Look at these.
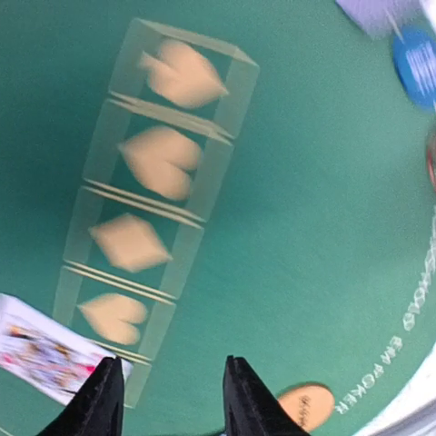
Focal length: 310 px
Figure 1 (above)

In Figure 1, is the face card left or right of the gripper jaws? Left.
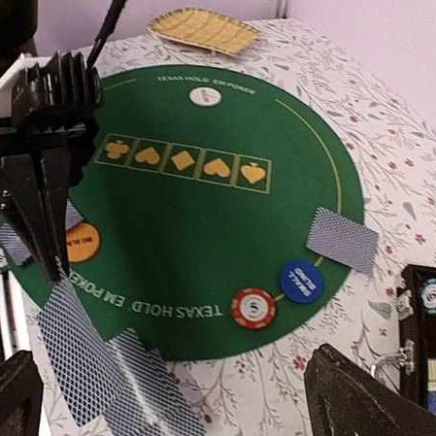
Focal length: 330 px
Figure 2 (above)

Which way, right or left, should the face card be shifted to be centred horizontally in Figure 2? Left.
